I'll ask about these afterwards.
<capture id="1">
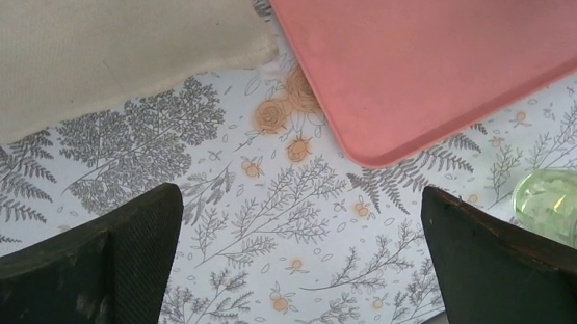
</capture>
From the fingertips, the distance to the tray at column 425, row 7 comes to 27 centimetres.
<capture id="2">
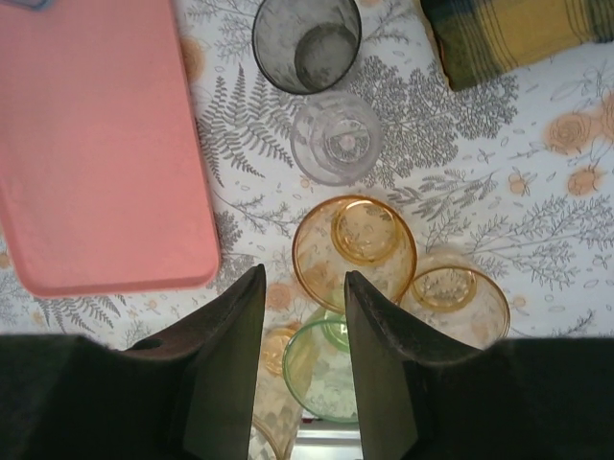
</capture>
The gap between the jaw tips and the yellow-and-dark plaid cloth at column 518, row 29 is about 23 centimetres.
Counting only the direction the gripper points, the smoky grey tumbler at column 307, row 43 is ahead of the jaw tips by 24 centimetres.
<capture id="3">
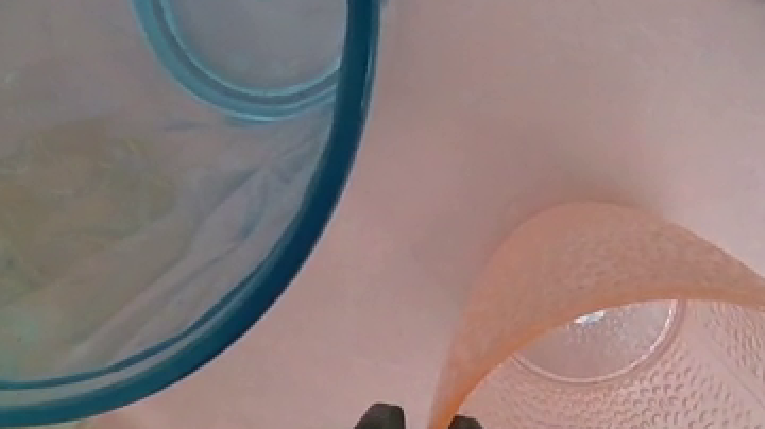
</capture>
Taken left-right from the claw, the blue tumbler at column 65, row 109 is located 9 centimetres to the left.
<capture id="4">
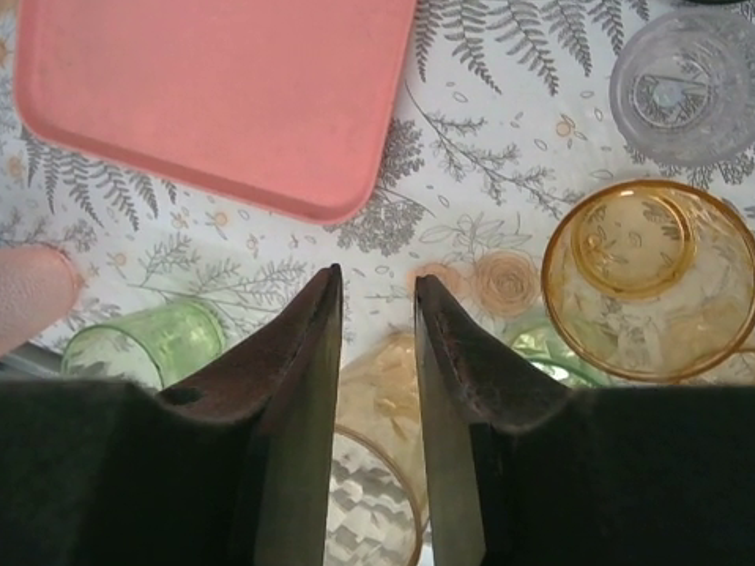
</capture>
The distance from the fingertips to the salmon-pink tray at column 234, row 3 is 28 centimetres.
